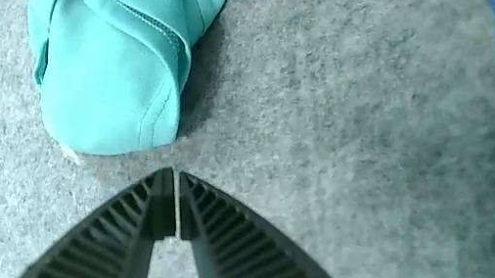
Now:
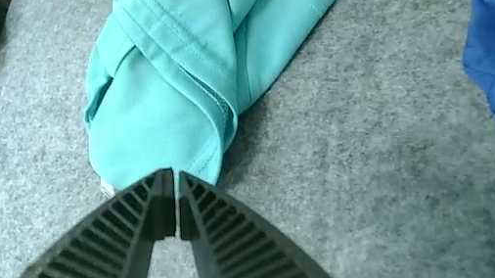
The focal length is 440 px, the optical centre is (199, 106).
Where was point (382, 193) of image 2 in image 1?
[362, 101]
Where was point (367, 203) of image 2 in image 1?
[347, 115]
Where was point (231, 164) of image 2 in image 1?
[195, 100]
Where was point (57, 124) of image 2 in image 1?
[12, 93]
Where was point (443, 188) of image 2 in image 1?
[431, 82]
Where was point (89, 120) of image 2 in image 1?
[40, 82]
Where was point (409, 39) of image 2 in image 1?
out of view
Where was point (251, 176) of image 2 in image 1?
[219, 110]
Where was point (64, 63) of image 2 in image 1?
[6, 24]
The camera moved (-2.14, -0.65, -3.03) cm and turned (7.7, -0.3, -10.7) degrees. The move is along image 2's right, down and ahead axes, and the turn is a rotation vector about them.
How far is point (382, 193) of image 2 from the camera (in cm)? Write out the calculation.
Same point in image 1: (362, 101)
Lens distortion: small
Without the rotation = (362, 101) rotated by (-7.7, 0.3, 10.7) degrees = (359, 191)
Shift in x = 359 - 382 = -23 px
Pixels from centre = 359 - 199 = 160 px
Depth = (focal length · move right - pixels from centre · move ahead) / shift = (440 · (-2.14) - 160 · (-3.03)) / (-23) = (-941.6 - (-484.8)) / (-23) = -456.8 / (-23) = 19.9 cm
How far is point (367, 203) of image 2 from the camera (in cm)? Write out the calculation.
Same point in image 1: (347, 115)
Lens distortion: small
Without the rotation = (347, 115) rotated by (-7.7, 0.3, 10.7) degrees = (342, 203)
Shift in x = 342 - 367 = -25 px
Pixels from centre = 342 - 199 = 143 px
Depth = (focal length · move right - pixels from centre · move ahead) / shift = (440 · (-2.14) - 143 · (-3.03)) / (-25) = (-941.6 - (-433.29)) / (-25) = -508.31 / (-25) = 20.3 cm
